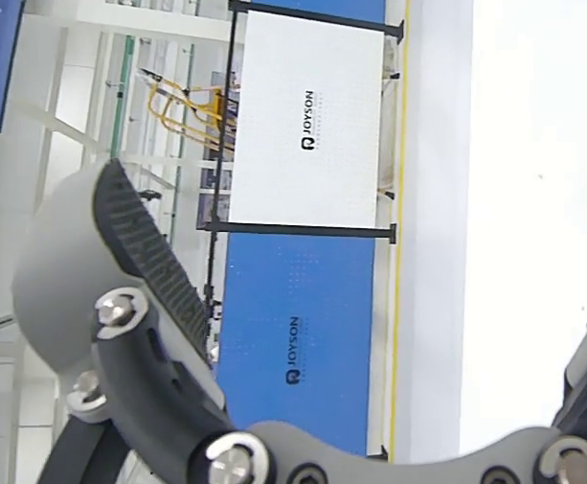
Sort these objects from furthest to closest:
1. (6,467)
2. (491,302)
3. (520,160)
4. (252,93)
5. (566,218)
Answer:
(6,467) → (252,93) → (491,302) → (520,160) → (566,218)

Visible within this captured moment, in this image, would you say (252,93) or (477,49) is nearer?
(477,49)

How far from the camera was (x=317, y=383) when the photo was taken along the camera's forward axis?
2945 millimetres

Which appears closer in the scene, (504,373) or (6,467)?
(504,373)

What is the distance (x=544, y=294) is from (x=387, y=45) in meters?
3.012

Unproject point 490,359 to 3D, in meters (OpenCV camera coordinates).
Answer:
(0.185, 0.114, 0.427)

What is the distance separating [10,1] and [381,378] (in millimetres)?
3165

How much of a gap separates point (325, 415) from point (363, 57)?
227.2 centimetres

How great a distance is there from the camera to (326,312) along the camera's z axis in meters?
2.965

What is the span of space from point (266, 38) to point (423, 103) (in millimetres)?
1137

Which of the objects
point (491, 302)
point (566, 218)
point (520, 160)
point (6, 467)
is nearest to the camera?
point (566, 218)

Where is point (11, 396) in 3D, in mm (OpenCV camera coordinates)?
(-2816, 1527, 5487)

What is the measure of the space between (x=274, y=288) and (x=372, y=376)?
2.767ft

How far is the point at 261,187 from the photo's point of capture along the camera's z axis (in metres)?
2.953

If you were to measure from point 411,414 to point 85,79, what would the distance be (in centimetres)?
529.4

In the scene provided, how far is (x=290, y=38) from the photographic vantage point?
2.895 metres

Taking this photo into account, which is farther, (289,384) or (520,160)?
(289,384)

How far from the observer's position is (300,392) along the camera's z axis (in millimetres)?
2933

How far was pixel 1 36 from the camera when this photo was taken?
2.859m

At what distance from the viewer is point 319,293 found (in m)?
2.966

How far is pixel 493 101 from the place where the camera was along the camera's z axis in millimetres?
421

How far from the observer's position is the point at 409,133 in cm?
269.6

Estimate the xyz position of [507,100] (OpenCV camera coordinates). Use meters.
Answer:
(0.200, -0.132, 0.395)
